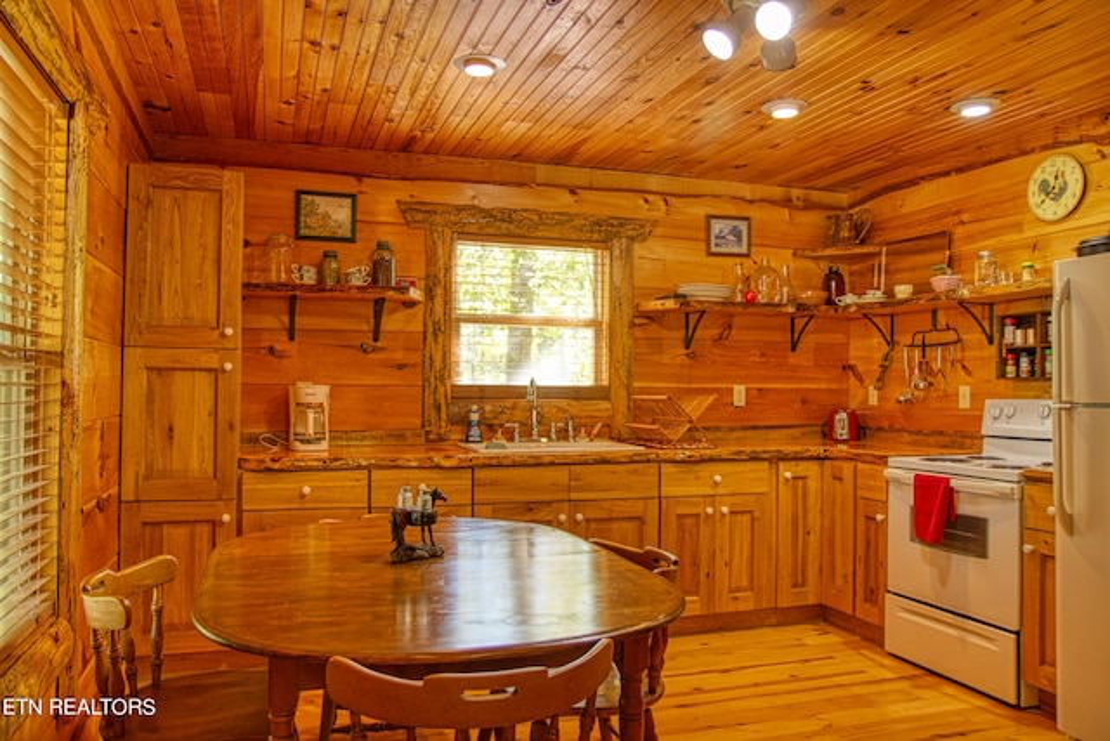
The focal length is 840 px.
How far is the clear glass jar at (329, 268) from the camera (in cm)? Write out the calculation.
Opposite edges: (329, 249), (329, 286)
Real span ≈ 17.2 cm
Span in the image = 286 − 249 = 37 px
Depth = focal length × real span / span in the image = 840 × 17.2 / 37 = 390.5 cm
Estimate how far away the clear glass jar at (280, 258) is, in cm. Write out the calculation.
Opposite edges: (279, 234), (279, 283)
Real span ≈ 22.7 cm
Span in the image = 283 − 234 = 49 px
Depth = focal length × real span / span in the image = 840 × 22.7 / 49 = 389.1 cm
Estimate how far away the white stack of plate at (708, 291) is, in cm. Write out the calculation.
Opposite edges: (677, 290), (732, 293)
Real span ≈ 28.9 cm
Span in the image = √((732 − 677)² + (293 − 290)²) = 55 px
Depth = focal length × real span / span in the image = 840 × 28.9 / 55 = 441.4 cm
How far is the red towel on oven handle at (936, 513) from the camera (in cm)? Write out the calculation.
Opposite edges: (933, 474), (933, 546)
Real span ≈ 29.2 cm
Span in the image = 546 − 474 = 72 px
Depth = focal length × real span / span in the image = 840 × 29.2 / 72 = 340.7 cm
